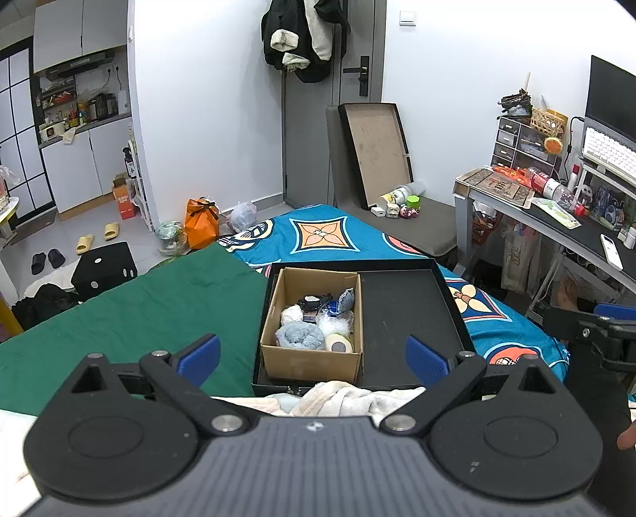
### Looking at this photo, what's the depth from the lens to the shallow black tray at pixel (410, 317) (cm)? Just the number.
59.1

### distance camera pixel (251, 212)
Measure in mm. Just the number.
1656

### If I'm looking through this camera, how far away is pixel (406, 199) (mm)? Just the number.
1079

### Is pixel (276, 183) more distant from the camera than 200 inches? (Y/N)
N

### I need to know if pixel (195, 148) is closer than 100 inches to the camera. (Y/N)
Y

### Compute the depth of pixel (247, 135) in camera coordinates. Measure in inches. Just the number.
64.8

